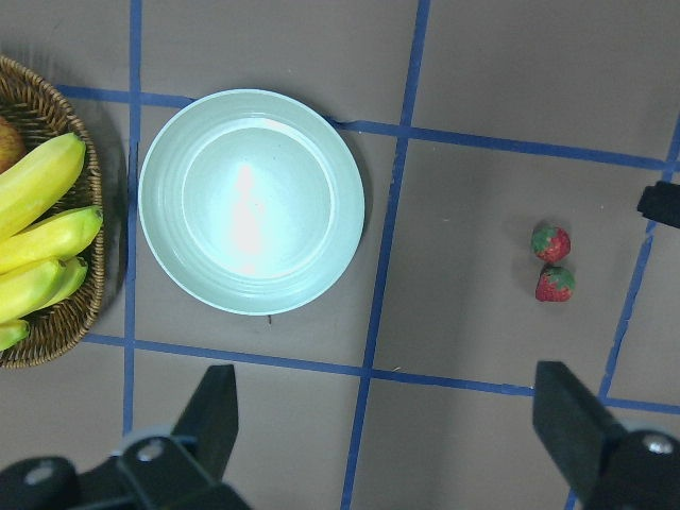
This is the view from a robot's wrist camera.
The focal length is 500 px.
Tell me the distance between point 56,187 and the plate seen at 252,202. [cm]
It comes to 15.4 centimetres.

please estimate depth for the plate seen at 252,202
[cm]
It's about 44.7 centimetres away.

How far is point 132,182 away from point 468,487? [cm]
Roughly 45.7 centimetres.

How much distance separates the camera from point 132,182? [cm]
Maybe 45.1 centimetres.

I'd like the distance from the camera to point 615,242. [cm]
Its depth is about 45.8 centimetres.

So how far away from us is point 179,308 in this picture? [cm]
It's 48.2 centimetres away.

